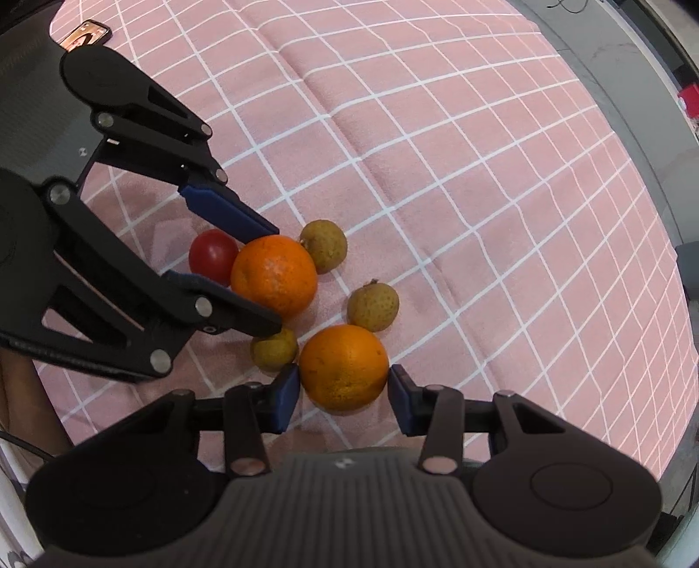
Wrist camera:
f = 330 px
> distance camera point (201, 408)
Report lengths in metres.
Around 0.090m
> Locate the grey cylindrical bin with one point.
No grey cylindrical bin visible
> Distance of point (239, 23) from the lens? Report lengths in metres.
Around 0.196m
